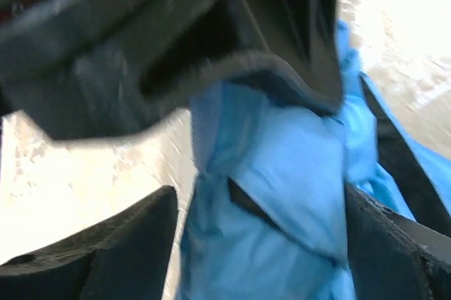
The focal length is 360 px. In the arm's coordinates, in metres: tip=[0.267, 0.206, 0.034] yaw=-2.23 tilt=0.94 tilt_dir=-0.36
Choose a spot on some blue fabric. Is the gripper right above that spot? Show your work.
Blue fabric: at (267, 290)
Where the gripper would land: (258, 213)
Offset right in the image ≈ 0.014 m
Offset up in the image ≈ -0.022 m
Image right, in the arm's axes = (cos(yaw), sin(yaw)) = (cos(-2.23), sin(-2.23)) = (-0.612, -0.790)
Image up, in the arm's axes = (-sin(yaw), cos(yaw)) = (0.790, -0.612)
Move = offset right × image right + offset up × image up = 0.014 × (-0.612, -0.790) + (-0.022) × (0.790, -0.612) = (-0.026, 0.002) m
Target = tip + move = (0.267, 0.206) + (-0.026, 0.002) = (0.241, 0.208) m
Distance to move = √((-0.026)² + 0.002²) = 0.026 m
Lined up (within 0.02 m)? 0.026 ≥ 0.02, so no
